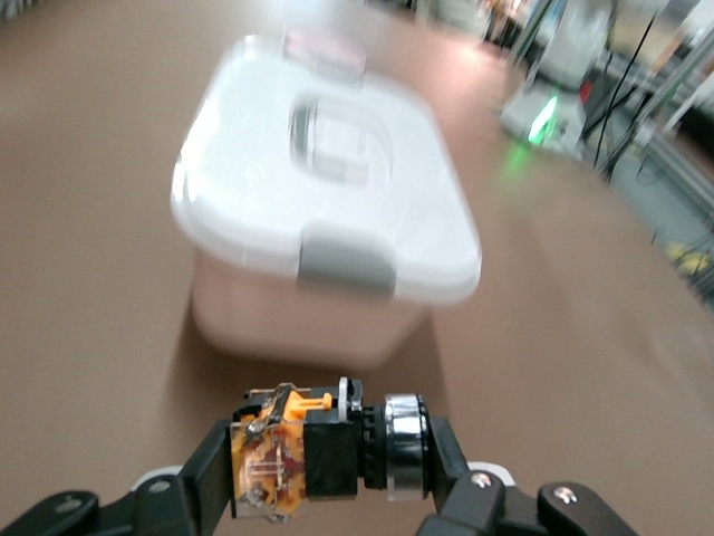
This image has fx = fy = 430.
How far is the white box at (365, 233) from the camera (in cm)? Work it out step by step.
Physical span ≈ 23.4 cm
Edge pixels: (174, 170), (479, 271)
Span in the image = √((479 - 174)² + (271 - 170)²) = 321 px
Depth = focal length · physical span / span in the image = 430 · 23.4 / 321 = 31.3 cm
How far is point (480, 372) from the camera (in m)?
0.468
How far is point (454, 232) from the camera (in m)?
0.357
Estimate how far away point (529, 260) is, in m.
0.665
